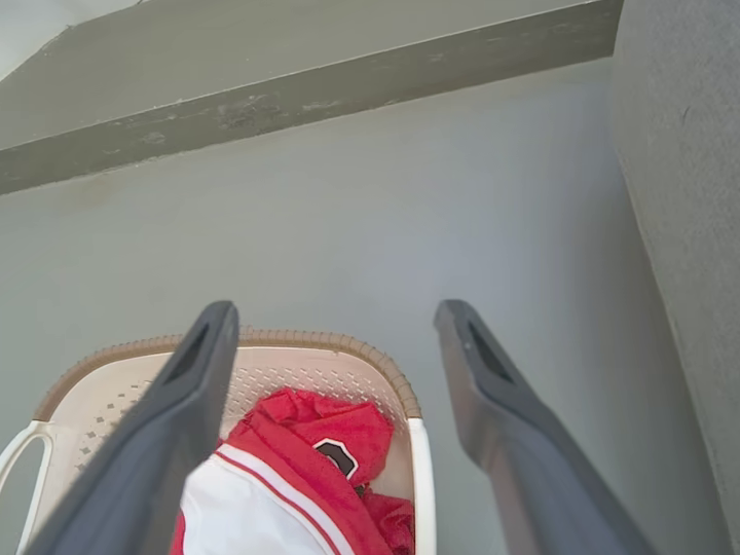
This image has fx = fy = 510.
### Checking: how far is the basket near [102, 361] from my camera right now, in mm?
I'd say 345 millimetres.

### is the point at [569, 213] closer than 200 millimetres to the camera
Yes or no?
No.

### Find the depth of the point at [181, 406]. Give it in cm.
Roughly 7.9 centimetres from the viewpoint.

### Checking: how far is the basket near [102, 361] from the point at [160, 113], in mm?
Around 347 millimetres, point to point.

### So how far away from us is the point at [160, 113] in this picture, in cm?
The depth is 57.3 centimetres.

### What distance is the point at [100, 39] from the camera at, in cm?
I'd estimate 67.8 centimetres.

